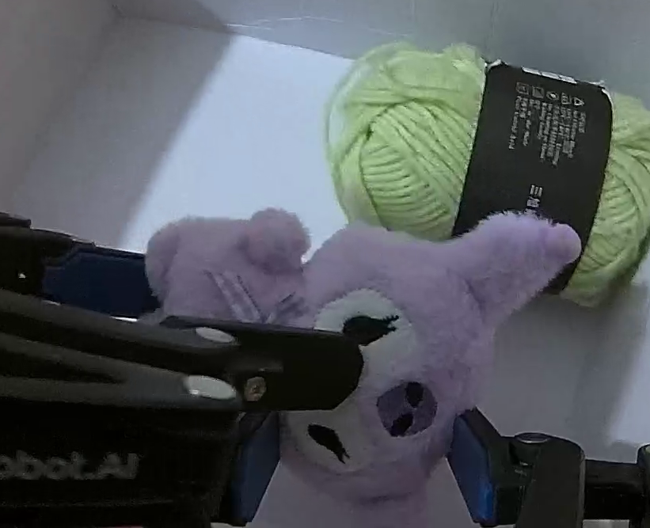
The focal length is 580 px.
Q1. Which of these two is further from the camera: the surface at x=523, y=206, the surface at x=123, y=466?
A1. the surface at x=523, y=206

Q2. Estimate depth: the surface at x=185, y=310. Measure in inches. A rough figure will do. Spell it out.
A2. six inches

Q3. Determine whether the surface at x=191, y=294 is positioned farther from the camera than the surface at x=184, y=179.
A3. no

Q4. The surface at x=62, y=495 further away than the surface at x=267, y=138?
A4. no

